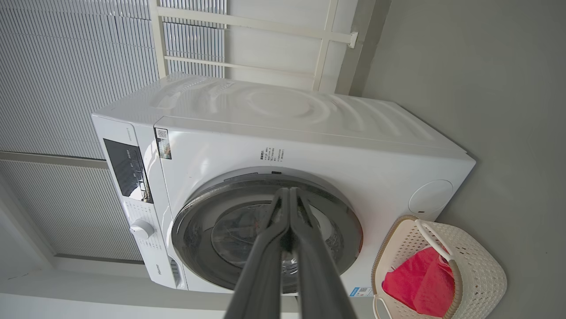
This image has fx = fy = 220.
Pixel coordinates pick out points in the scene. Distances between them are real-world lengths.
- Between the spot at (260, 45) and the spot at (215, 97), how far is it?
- 0.769 meters
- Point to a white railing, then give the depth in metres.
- (265, 25), 1.100 meters
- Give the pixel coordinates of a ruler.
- ruler not found
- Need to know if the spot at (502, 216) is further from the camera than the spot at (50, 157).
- no
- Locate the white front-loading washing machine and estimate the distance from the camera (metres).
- (310, 133), 0.470 meters
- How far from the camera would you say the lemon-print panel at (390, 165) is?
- no lemon-print panel in view
